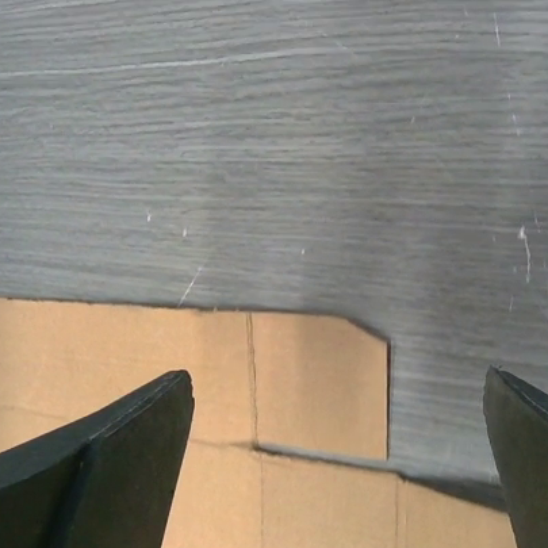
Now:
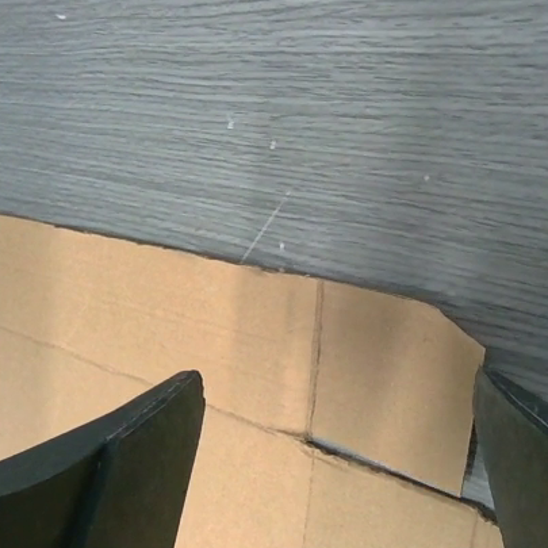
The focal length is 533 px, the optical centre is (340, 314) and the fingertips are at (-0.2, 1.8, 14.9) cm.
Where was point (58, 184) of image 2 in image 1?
out of view
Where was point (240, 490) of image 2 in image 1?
[201, 504]
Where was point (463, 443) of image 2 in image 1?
[381, 418]
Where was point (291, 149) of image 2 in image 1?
[200, 234]
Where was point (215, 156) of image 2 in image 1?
[138, 243]
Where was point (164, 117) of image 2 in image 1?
[92, 213]
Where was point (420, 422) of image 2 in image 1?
[346, 410]
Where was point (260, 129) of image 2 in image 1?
[174, 220]
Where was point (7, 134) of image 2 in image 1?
out of view
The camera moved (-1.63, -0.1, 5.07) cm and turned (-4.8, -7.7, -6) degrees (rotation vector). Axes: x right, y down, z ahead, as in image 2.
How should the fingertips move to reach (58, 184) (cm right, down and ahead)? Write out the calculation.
Same point in image 1: out of view, so can't triangulate
Estimated depth ≈ 24.4 cm
Right of the camera = (x - centre x) × depth / focal length = (58 - 340) × 24.4 / 533 = -12.9 cm
Down from the camera = (y - centre y) × depth / focal length = (184 - 314) × 24.4 / 533 = -6.0 cm
Offset = (right, down, depth) - fingertips = (-12.9, -6.0, 24.4) - (-0.2, 1.8, 14.9) = (-12.7, -7.8, 9.5) cm
Between the fingers? no
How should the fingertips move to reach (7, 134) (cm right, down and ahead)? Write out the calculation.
Same point in image 1: out of view, so can't triangulate
Estimated depth ≈ 26.0 cm
Right of the camera ≈ -16.5 cm
Down from the camera ≈ -8.9 cm
Offset = (right, down, depth) - fingertips = (-16.5, -8.9, 26.0) - (-0.2, 1.8, 14.9) = (-16.3, -10.7, 11.1) cm
Between the fingers? no
